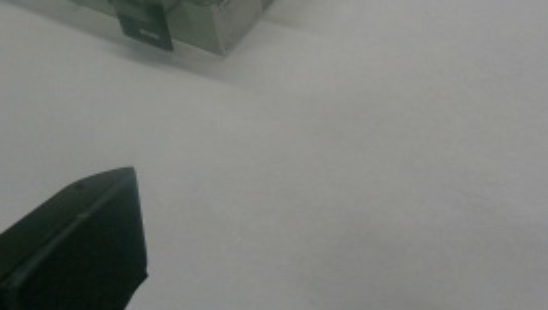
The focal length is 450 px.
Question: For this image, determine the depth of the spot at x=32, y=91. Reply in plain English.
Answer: The z-distance from the camera to the spot at x=32, y=91 is 8.7 in.

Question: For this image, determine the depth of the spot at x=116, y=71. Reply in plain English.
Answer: The z-distance from the camera to the spot at x=116, y=71 is 8.7 in.

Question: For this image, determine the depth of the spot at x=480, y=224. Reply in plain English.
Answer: The z-distance from the camera to the spot at x=480, y=224 is 6.2 in.

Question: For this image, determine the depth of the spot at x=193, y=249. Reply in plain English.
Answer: The z-distance from the camera to the spot at x=193, y=249 is 6.5 in.

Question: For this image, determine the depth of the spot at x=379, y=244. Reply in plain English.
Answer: The z-distance from the camera to the spot at x=379, y=244 is 6.2 in.

